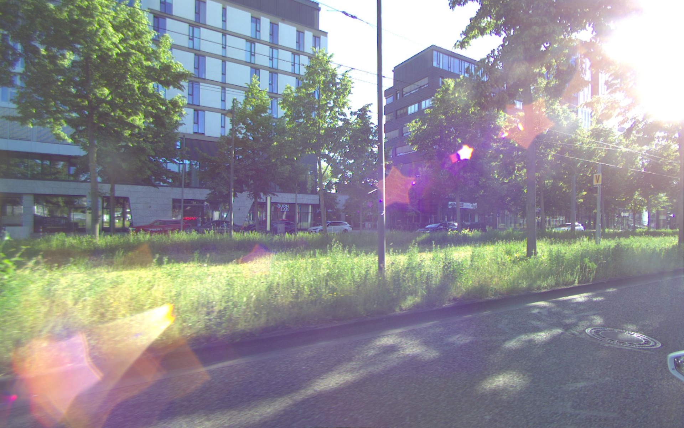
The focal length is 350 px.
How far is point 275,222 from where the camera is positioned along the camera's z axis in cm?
3073

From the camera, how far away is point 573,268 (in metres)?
7.82

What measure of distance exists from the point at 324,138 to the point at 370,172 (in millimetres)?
12656

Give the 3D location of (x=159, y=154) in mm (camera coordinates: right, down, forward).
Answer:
(-12618, -4040, 23918)

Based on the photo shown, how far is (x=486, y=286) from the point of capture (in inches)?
243

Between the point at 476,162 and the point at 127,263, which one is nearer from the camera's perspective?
the point at 127,263

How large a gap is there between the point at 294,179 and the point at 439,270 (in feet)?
76.3

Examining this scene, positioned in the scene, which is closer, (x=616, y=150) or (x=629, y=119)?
(x=629, y=119)

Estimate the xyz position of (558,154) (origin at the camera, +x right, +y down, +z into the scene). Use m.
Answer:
(17.45, -4.84, 28.57)

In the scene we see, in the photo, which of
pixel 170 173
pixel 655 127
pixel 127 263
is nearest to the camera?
pixel 127 263

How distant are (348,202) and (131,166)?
123ft

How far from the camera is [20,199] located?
1402 inches

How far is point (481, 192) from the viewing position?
41.7m

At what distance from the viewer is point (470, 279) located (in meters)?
6.28

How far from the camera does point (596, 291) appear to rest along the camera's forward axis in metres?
7.03

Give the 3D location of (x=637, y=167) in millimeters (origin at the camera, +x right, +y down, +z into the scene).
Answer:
(30589, -4971, 36641)

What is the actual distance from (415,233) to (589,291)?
469 inches

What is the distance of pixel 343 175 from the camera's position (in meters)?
32.0

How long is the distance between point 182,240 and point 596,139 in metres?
36.6

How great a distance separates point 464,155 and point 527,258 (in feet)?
51.6

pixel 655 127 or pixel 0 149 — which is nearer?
pixel 655 127

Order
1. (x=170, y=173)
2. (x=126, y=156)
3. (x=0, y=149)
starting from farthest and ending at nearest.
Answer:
(x=0, y=149) > (x=170, y=173) > (x=126, y=156)

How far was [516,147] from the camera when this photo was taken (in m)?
27.9
